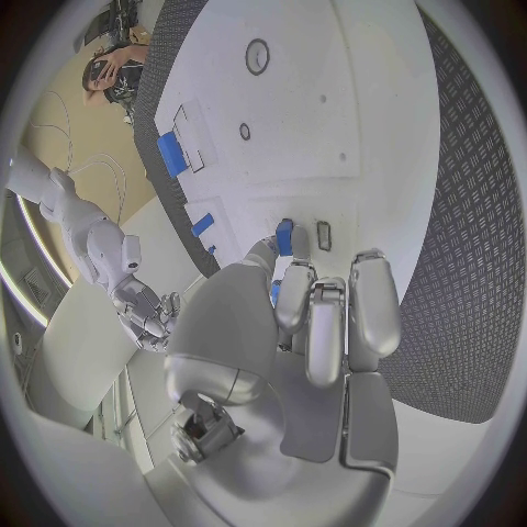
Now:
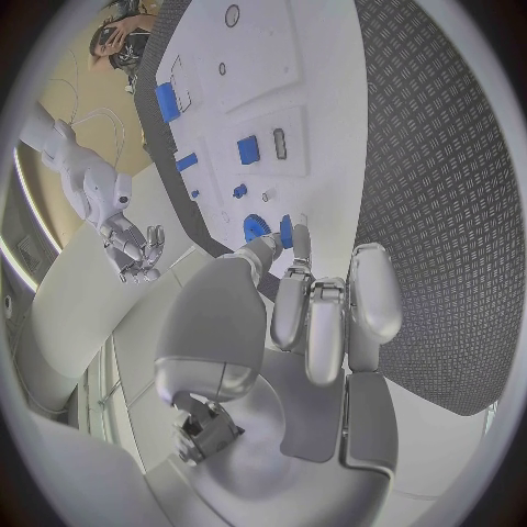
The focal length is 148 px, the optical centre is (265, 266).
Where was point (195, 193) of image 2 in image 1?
[212, 249]
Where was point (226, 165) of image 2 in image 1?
[250, 233]
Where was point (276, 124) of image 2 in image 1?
[320, 215]
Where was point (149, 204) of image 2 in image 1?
[156, 236]
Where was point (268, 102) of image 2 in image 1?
[311, 186]
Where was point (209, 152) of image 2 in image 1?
[227, 214]
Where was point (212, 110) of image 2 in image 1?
[230, 173]
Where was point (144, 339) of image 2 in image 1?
[159, 371]
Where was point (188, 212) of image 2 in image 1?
[200, 254]
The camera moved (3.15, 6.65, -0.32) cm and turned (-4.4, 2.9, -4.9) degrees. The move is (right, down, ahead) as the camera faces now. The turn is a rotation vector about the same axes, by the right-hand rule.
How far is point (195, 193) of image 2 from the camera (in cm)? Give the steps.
Same point in image 1: (212, 249)
Lens distortion: too large to triangulate
Estimated depth ≈ 28.1 cm
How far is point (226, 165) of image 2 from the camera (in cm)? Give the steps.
Same point in image 1: (250, 233)
Lens distortion: too large to triangulate
Estimated depth ≈ 19.4 cm
